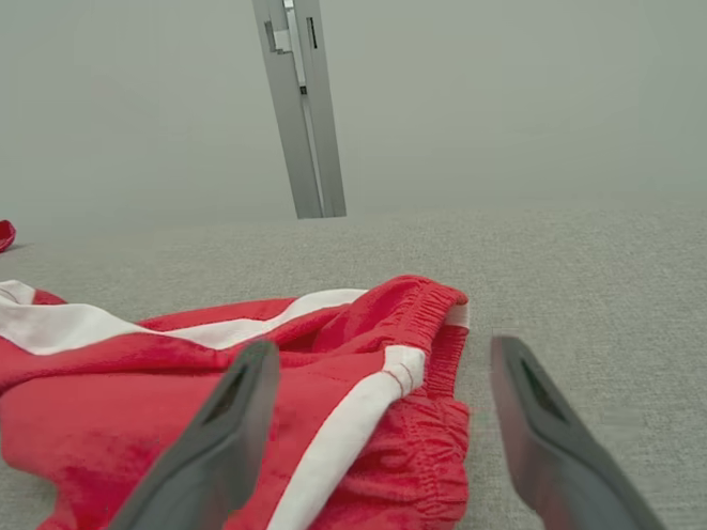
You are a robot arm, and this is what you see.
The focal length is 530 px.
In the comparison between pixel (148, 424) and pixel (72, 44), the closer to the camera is pixel (148, 424).
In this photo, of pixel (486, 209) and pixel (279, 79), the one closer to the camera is pixel (486, 209).
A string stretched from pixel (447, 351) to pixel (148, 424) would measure fourteen centimetres.
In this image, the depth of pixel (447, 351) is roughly twenty-six centimetres.
